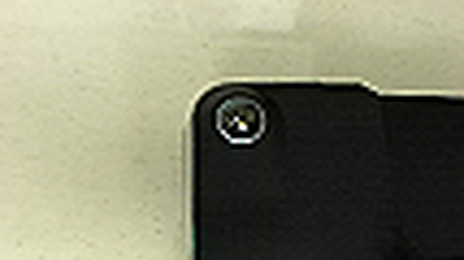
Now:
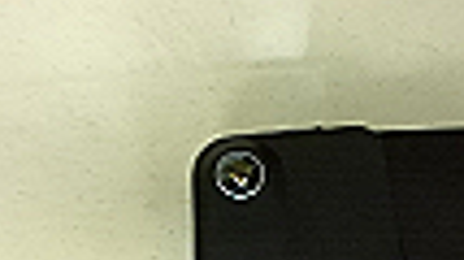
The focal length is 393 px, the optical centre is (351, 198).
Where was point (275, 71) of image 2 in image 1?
[270, 33]
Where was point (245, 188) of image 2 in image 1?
[244, 134]
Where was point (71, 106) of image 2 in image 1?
[56, 51]
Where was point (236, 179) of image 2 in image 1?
[236, 125]
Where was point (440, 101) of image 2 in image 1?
[431, 77]
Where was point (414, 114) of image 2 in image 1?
[406, 87]
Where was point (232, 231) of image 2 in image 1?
[230, 176]
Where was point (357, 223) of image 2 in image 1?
[354, 176]
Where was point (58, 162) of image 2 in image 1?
[40, 108]
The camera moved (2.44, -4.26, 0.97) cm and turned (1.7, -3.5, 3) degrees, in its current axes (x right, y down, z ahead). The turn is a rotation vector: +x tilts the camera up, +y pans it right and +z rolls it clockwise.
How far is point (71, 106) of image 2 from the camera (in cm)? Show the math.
In image 1: (56, 51)
Lens distortion: small
With the camera's turn undone = (56, 51) rotated by (-1.7, 3.5, -3) degrees = (88, 84)
Parallax in y = 84 - 106 = -22 px
Pixels from centre = 84 - 198 = -114 px
Depth = (focal length * move down - pixels from centre * move ahead) / parallax = (393 * (-4.26) - (-114) * 0.97) / (-22) = (-1674.18 - (-110.58)) / (-22) = -1563.6 / (-22) = 71.1 cm
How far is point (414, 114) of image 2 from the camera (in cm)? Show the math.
In image 1: (406, 87)
Lens distortion: small
With the camera's turn undone = (406, 87) rotated by (-1.7, 3.5, -3) degrees = (425, 95)
Parallax in y = 95 - 114 = -19 px
Pixels from centre = 95 - 198 = -103 px
Depth = (focal length * move down - pixels from centre * move ahead) / parallax = (393 * (-4.26) - (-103) * 0.97) / (-19) = (-1674.18 - (-99.91)) / (-19) = -1574.27 / (-19) = 82.9 cm
